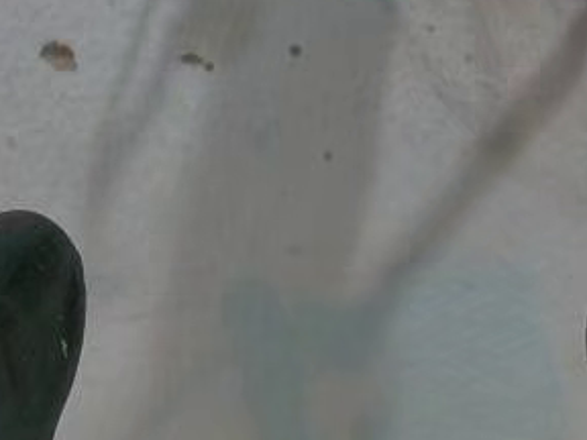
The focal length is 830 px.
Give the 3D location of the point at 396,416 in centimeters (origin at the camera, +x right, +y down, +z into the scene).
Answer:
(3.7, 7.1, 30.0)

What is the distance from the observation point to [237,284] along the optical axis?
257 millimetres

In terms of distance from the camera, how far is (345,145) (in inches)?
9.73

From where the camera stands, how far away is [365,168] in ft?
0.828

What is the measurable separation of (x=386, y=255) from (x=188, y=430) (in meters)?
0.088

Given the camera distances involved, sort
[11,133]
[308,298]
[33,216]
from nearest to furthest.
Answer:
1. [33,216]
2. [11,133]
3. [308,298]

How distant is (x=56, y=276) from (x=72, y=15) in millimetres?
132

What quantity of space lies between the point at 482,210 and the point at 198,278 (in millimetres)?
94

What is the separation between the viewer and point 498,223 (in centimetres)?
27.5

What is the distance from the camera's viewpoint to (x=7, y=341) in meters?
0.075

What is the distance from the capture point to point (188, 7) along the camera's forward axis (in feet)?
0.708

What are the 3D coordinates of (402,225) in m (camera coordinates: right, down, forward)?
(0.034, 0.002, 0.265)

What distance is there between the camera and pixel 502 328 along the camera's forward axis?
296mm

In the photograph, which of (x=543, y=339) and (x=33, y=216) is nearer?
(x=33, y=216)

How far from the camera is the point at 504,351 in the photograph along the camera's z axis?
0.986 ft

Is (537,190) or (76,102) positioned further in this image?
(537,190)

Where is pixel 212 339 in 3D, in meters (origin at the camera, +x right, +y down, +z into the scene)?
(-0.026, 0.038, 0.263)

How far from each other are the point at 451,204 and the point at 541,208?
0.110ft

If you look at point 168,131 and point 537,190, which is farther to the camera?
point 537,190

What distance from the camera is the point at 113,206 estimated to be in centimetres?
23.4

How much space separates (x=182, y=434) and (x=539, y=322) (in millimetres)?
132

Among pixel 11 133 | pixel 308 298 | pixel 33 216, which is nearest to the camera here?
pixel 33 216

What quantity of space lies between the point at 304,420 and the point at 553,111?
133mm
